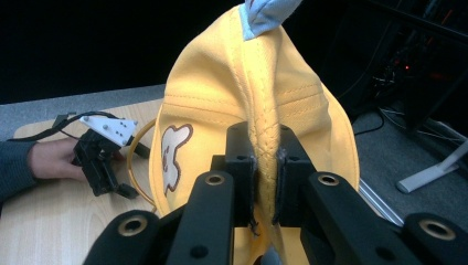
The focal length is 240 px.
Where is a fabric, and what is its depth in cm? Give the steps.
Pixel: (17, 179)
Edges: (17, 142), (17, 192)
Size in pixels = 192 − 142 = 50 px
Actual size ≈ 7.7 cm
Depth = focal length × actual size / size in pixels = 240 × 7.7 / 50 = 37.0 cm
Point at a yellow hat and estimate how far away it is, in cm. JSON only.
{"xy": [241, 80], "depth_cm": 9.4}
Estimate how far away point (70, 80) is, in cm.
132.2
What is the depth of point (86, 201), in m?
0.412
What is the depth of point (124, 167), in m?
0.472
